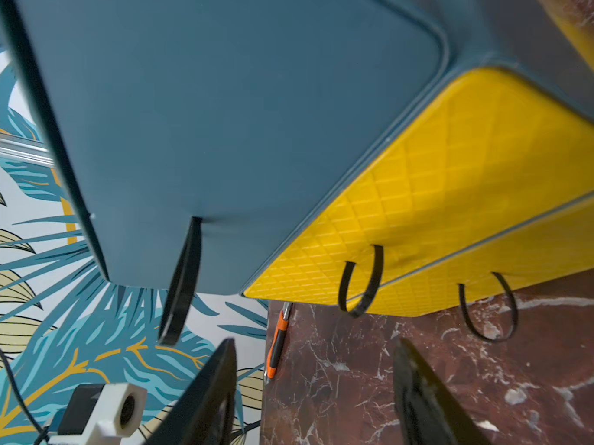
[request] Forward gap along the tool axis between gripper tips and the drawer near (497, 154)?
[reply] I'd say 0.009 m.
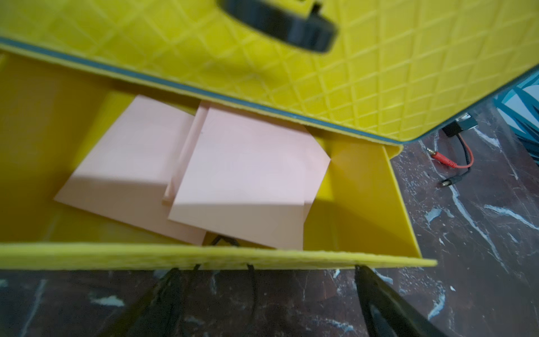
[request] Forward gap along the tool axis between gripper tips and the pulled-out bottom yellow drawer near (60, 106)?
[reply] I'd say 0.036 m.
